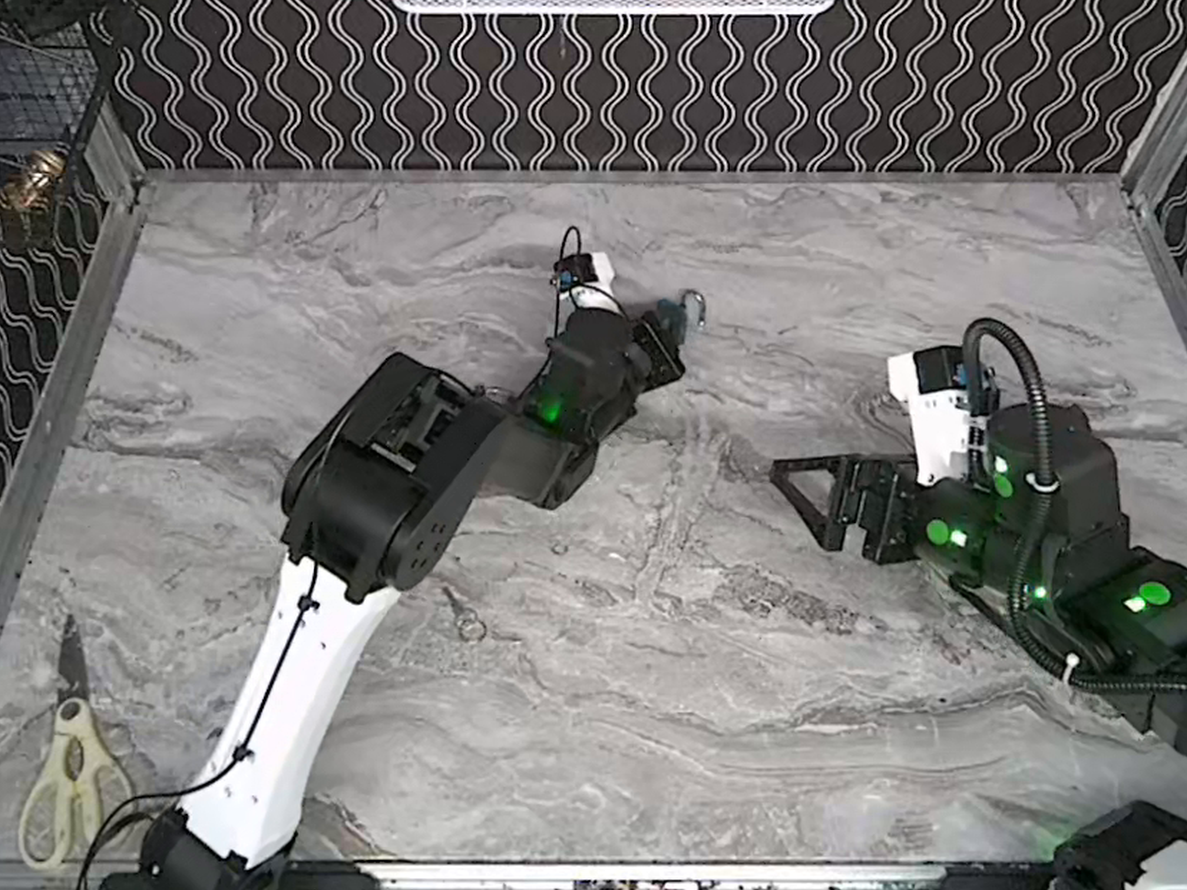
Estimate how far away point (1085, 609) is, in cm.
58.5
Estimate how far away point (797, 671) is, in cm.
88.1
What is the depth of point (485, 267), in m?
1.147
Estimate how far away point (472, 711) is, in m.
0.859
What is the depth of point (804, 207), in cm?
121.5
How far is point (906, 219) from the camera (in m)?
1.193
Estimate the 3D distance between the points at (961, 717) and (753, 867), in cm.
20.8
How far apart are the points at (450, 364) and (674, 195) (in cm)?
33.5
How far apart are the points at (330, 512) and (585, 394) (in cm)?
28.9
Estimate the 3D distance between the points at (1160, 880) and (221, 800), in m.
0.565
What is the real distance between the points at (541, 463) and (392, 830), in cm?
29.8
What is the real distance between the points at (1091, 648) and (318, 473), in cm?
44.3
